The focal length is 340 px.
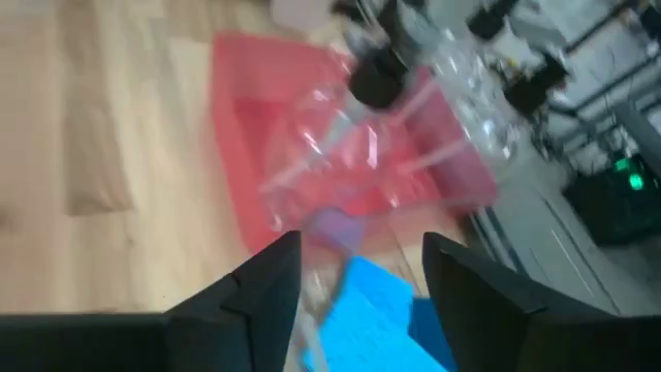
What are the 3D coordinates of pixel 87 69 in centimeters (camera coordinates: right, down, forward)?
(-21.1, -10.2, 28.7)

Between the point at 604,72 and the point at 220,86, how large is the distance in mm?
3701

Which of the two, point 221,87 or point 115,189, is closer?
point 115,189

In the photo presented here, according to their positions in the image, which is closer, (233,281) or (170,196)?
(233,281)

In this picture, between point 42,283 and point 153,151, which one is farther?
point 153,151

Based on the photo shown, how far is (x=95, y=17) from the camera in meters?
0.32

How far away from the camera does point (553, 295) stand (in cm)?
6.6

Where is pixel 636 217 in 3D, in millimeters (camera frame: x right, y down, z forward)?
(1981, 189, 2172)

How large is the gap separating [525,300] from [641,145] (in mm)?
3000

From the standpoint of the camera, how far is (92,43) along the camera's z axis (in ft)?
0.99

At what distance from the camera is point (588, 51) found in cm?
303.4

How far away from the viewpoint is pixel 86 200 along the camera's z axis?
235 mm

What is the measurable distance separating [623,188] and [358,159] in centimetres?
265.8

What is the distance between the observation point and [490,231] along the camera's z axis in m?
0.37

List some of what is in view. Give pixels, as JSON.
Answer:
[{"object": "blue sponge", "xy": [377, 311]}]

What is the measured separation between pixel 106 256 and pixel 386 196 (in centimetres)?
25.0

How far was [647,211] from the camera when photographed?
6.993ft

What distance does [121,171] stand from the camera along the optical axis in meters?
0.26
